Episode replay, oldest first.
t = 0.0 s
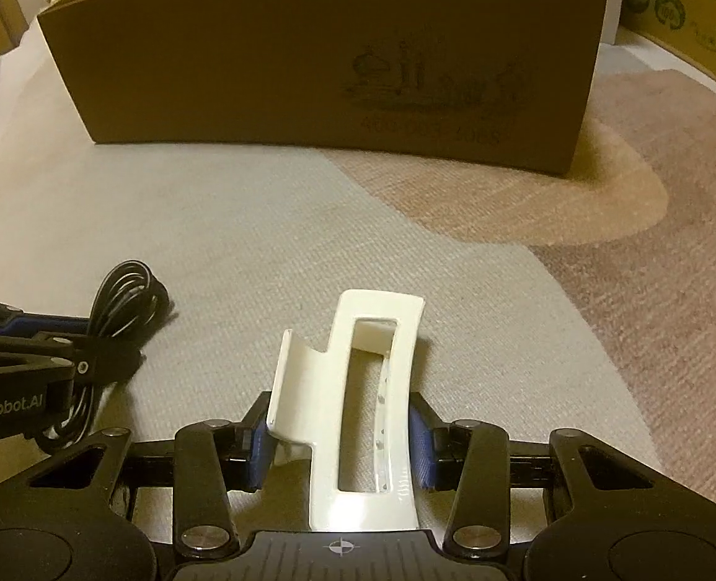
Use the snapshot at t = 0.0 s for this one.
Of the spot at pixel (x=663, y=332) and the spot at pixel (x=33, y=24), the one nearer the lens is the spot at pixel (x=663, y=332).
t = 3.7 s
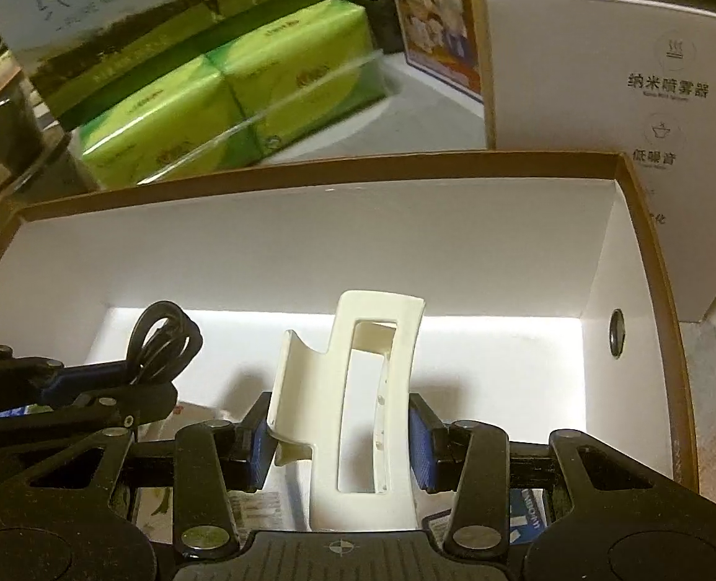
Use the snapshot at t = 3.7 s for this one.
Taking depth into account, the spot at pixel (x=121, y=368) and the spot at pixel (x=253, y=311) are 4.5 in apart.
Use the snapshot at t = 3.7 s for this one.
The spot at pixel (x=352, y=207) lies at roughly 7.7 in from the camera.
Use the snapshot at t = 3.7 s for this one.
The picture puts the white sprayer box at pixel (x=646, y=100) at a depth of 5.1 in.
